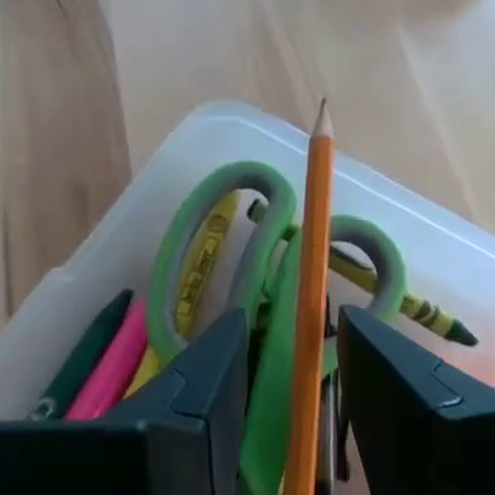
EE-frame vertical error the teal pencil at pixel <54, 403>:
0.026 meters down.
lateral move to align with the pink marker at pixel <106, 384>:
0.050 meters to the left.
side offset the teal pencil at pixel <54, 403>:
0.063 meters to the left.
the pink marker at pixel <106, 384> camera depth:
0.124 meters.
